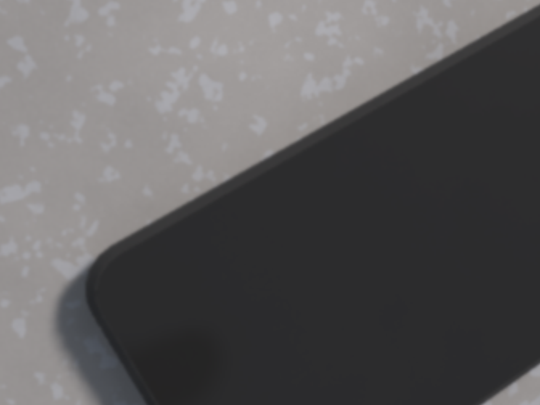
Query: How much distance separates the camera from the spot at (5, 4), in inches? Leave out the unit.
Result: 8.0
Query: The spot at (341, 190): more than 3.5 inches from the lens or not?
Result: yes
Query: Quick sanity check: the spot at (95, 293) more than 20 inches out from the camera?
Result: no
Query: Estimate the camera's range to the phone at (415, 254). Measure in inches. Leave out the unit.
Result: 8.6
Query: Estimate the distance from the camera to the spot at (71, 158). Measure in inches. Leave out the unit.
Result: 8.1
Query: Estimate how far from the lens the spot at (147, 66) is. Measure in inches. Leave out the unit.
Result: 8.3
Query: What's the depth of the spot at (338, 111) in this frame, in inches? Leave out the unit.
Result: 8.8
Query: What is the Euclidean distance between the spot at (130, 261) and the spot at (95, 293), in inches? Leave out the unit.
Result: 0.4
